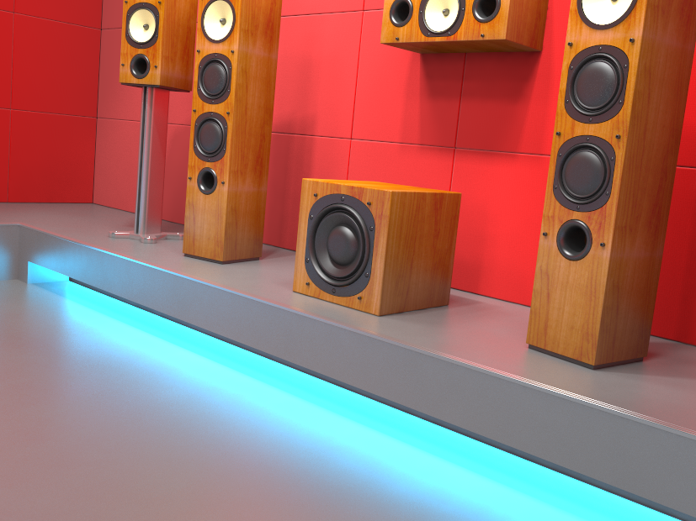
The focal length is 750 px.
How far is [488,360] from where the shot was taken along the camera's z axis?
1.78 metres

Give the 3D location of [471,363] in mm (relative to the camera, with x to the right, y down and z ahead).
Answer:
(284, 237, 1727)

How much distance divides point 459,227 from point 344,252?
621 mm

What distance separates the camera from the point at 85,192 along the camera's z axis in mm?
4321

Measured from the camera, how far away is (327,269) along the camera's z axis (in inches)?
88.7

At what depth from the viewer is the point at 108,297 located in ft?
10.2

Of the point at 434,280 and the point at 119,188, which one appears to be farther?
the point at 119,188

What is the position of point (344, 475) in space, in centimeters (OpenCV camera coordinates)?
(-1, 48, 166)

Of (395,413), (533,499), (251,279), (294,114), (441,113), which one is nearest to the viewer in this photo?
(533,499)

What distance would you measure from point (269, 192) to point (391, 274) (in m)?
1.32

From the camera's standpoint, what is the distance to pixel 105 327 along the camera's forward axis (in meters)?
2.66

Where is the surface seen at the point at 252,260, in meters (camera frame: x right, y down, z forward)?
(-0.37, 0.00, 2.88)

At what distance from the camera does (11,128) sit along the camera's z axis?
155 inches

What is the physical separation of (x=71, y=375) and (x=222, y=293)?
50cm

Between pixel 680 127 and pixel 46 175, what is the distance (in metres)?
3.40

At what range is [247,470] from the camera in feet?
5.37

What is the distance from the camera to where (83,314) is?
9.21ft

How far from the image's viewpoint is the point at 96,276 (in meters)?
2.83

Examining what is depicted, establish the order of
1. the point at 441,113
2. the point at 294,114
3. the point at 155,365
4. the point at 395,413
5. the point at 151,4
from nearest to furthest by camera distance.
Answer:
1. the point at 395,413
2. the point at 155,365
3. the point at 441,113
4. the point at 151,4
5. the point at 294,114

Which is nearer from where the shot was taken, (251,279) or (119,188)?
(251,279)

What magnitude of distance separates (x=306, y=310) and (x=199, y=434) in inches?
19.1

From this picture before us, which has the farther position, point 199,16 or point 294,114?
point 294,114

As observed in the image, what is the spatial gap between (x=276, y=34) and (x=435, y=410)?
1.62 metres
